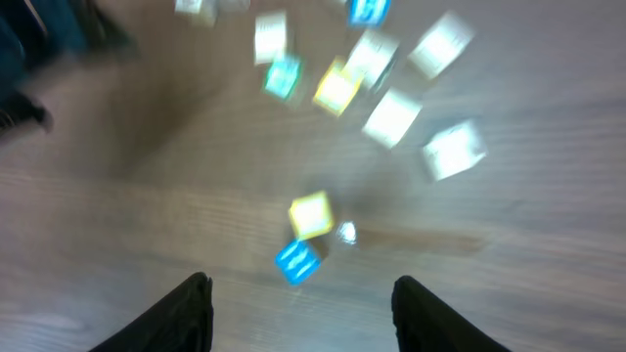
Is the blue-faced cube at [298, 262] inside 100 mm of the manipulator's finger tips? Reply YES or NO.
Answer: NO.
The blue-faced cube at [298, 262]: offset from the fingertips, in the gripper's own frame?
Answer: Left 11 mm / down 112 mm / forward 146 mm.
